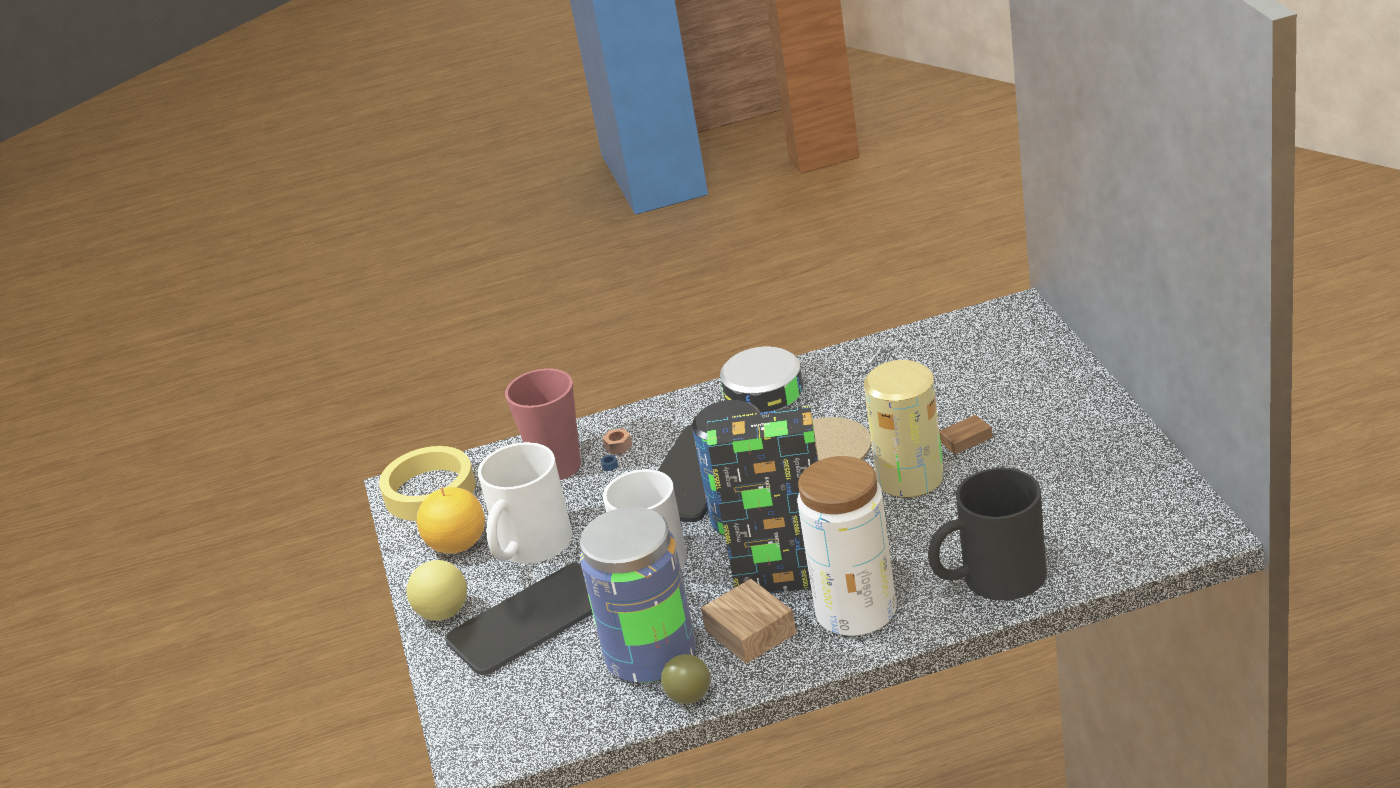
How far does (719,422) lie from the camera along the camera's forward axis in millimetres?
1748

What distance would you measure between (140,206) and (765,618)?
326.5 centimetres

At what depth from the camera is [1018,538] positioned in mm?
1722

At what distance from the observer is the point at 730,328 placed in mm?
3776

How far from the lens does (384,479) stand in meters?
2.028

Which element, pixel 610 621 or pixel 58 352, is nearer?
pixel 610 621

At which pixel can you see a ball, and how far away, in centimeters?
(436,590), 182.5 centimeters

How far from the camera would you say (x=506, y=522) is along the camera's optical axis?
6.196 feet

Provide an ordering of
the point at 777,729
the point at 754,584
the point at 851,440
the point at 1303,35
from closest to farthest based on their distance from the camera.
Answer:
the point at 754,584, the point at 851,440, the point at 777,729, the point at 1303,35

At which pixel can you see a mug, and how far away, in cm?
[996,543], 172.4 cm

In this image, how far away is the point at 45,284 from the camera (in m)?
4.378

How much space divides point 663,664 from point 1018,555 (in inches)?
12.86

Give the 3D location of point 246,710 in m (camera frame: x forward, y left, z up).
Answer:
(3.065, 0.707, -0.493)

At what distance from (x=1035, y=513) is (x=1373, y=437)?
167.3 centimetres

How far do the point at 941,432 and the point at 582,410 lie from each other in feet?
5.648

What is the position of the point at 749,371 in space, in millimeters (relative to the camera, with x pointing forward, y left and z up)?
(2070, -52, 24)

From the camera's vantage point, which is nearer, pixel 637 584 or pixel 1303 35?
pixel 637 584

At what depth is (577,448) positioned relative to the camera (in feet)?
6.623

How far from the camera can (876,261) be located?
12.794ft
